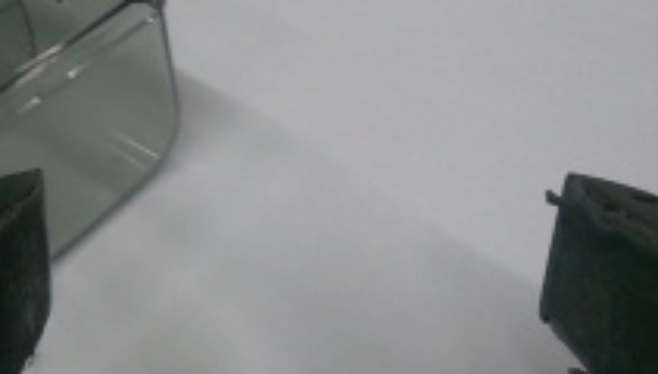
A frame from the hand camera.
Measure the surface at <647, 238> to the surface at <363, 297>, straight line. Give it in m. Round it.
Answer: 0.08
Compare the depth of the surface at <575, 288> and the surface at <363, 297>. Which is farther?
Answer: surface at <363, 297>
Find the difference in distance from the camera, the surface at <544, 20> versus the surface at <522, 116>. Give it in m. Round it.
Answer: 0.03
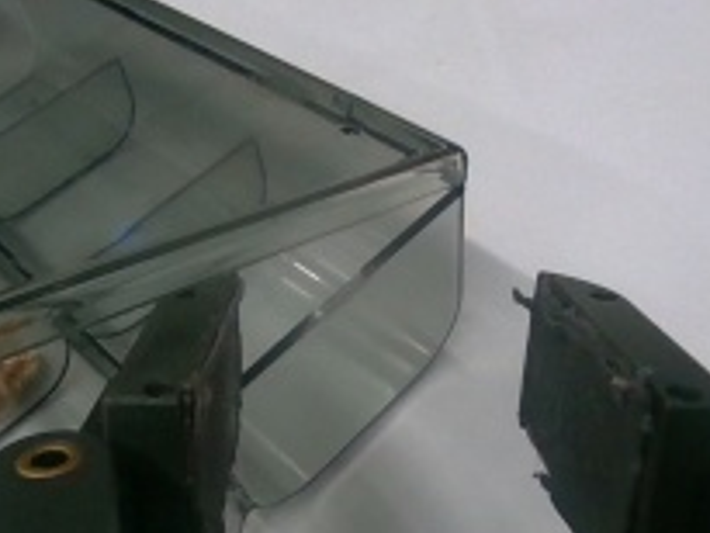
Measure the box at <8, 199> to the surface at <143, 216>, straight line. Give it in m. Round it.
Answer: 0.04
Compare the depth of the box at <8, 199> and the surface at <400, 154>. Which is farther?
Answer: box at <8, 199>
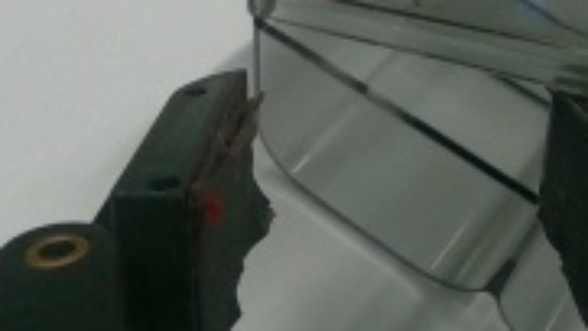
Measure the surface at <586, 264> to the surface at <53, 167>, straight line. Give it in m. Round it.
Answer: 0.12
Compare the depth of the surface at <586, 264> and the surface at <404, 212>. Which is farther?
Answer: surface at <404, 212>
